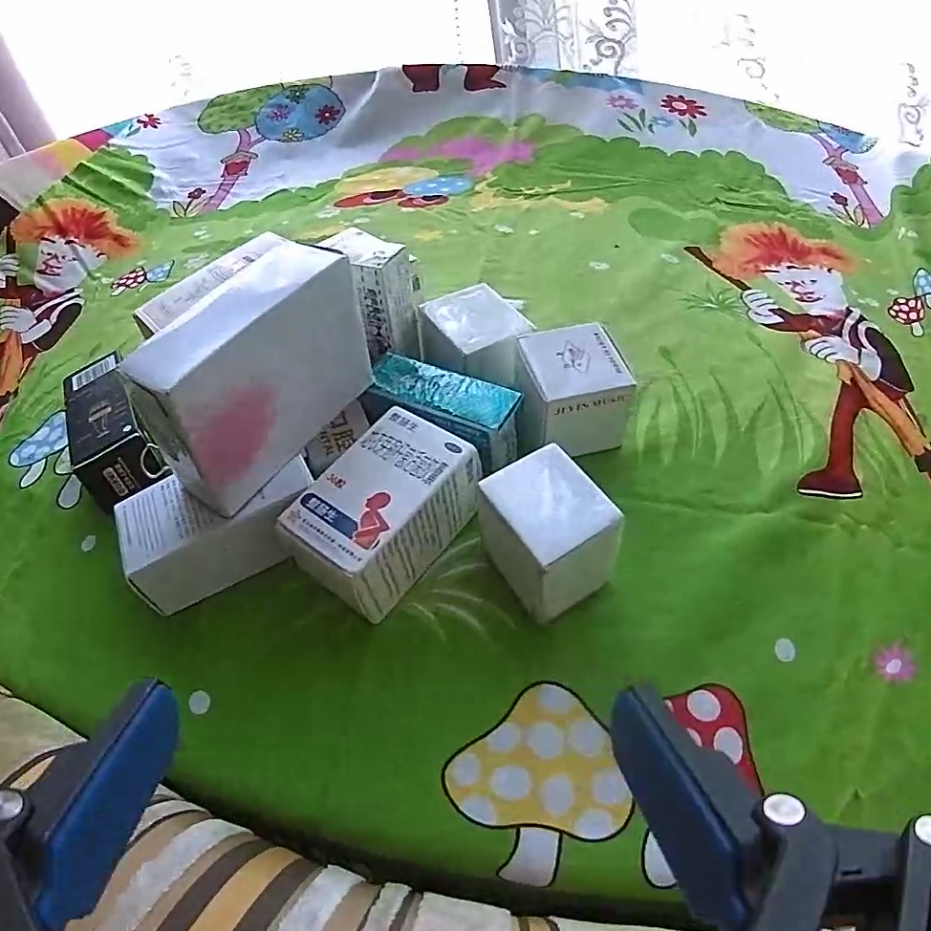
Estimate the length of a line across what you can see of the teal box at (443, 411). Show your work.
True size ≈ 6.8 cm
Edges: (370, 385), (517, 438)
Size in pixels = √((517 - 370)² + (438 - 385)²) = 156 px
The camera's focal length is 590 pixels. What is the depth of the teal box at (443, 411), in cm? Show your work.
Depth = focal length · true size / size in pixels = 590 · 6.8 / 156 = 25.7 cm
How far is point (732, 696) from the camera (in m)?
0.18
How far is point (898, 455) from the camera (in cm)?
21.9
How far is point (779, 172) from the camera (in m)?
0.36
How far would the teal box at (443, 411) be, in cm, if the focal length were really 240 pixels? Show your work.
Depth = focal length · true size / size in pixels = 240 · 6.8 / 156 = 10.5 cm
